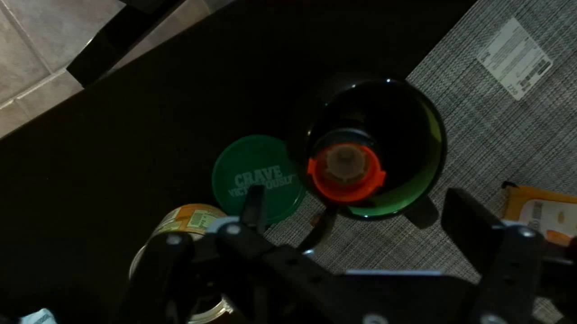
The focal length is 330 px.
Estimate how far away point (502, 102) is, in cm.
32.3
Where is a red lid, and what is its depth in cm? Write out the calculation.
Location: (345, 171)
Edge pixels: (318, 189), (376, 155)
Apparent size = sqrt((376 - 318)**2 + (189 - 155)**2) = 67 px
Actual size ~ 3.9 cm
Depth = focal length * actual size / apparent size = 330 * 3.9 / 67 = 19.2 cm
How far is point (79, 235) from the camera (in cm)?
32.4
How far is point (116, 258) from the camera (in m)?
0.334
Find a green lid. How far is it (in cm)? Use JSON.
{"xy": [253, 162], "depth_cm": 31.6}
